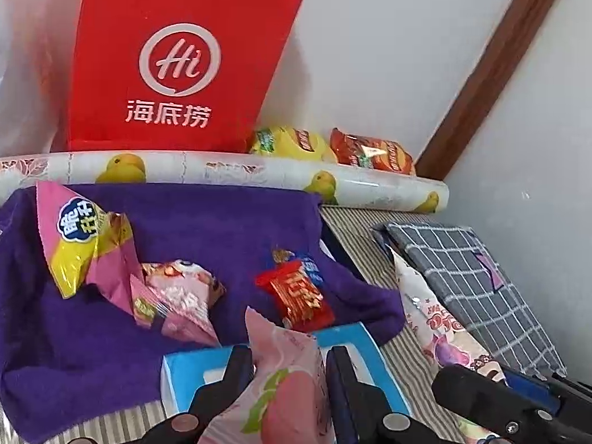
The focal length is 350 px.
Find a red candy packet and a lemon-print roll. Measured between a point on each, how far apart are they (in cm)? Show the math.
Red candy packet: pixel (294, 299), depth ≈ 30.7 cm
Lemon-print roll: pixel (157, 180), depth ≈ 33.6 cm
Offset in the image plane ≈ 18.3 cm
Depth offset = 33.6 − 30.7 = 2.9 cm
Distance = √(offset in the image plane² + depth offset²) = √(18.3² + 2.9²) = 18.5 cm
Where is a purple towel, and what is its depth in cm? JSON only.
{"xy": [78, 339], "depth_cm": 22.7}
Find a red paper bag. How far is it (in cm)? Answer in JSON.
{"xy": [180, 54], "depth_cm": 29.6}
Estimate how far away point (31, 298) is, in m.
0.222
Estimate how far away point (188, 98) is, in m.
0.340
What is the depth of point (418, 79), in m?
0.558
